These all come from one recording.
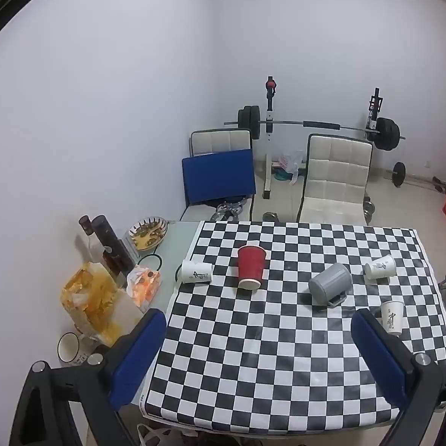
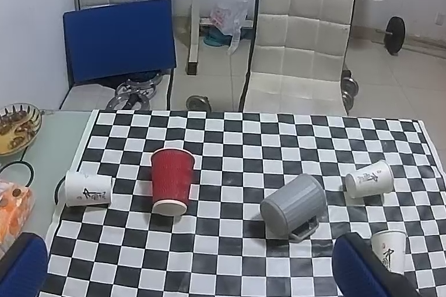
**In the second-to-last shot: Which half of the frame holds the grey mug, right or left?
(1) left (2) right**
2

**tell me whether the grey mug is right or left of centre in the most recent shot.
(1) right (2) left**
1

